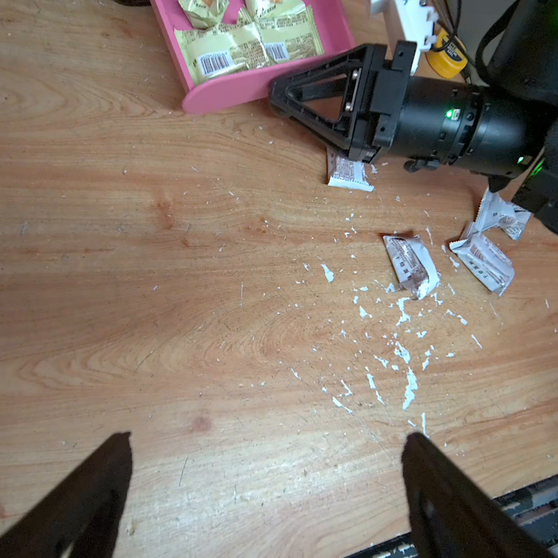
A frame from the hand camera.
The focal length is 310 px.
Suppose the yellow packet seen at <226, 49> gets packed so it sits right over the white packet seen at <408, 254>. In the photo, does the yellow packet seen at <226, 49> move right or left?

Right.

Making a two-panel strip of the white packet seen at <408, 254> and the yellow packet seen at <226, 49> arranged as they are in the photo, which panel goes on the left, the yellow packet seen at <226, 49> or the white packet seen at <408, 254>?

The yellow packet.

Rotate this image 180 degrees: would the white packet seen at <408, 254> then appear higher than the yellow packet seen at <226, 49>?

Yes.

